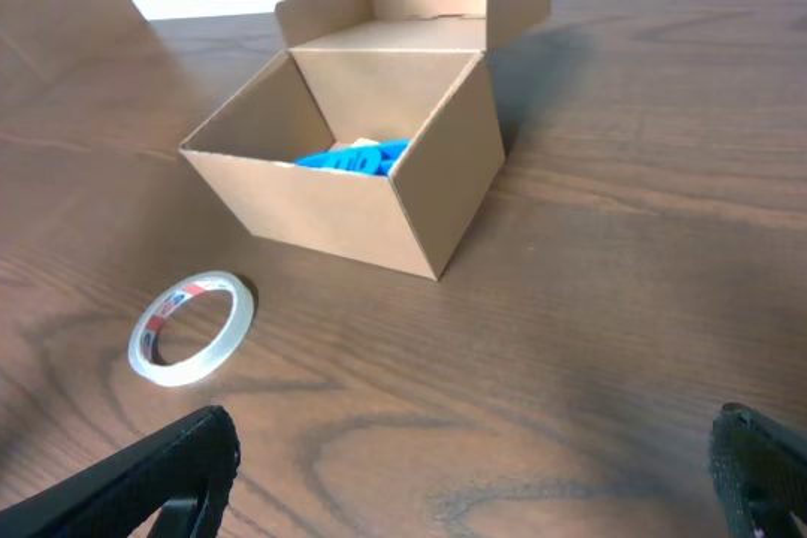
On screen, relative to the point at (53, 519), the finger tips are higher.
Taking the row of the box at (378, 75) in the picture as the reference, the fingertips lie below it.
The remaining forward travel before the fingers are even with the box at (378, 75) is 35.5 cm.
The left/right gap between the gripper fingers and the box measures 7.7 cm left.
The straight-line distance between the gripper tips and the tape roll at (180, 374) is 32.5 cm.
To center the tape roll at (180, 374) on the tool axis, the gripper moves 20.8 cm left and 14.1 cm down.
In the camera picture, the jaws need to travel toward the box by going up.
